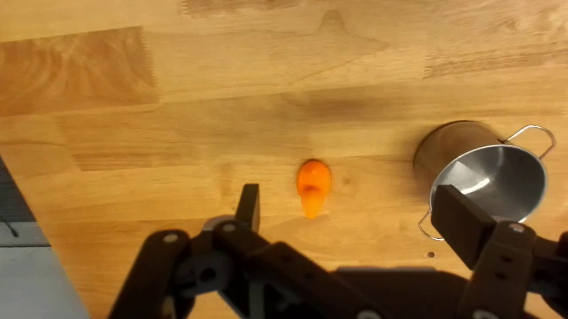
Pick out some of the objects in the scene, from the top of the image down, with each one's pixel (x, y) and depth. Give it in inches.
- orange toy: [313, 180], 13.3 in
- silver metal pot: [507, 181], 13.3 in

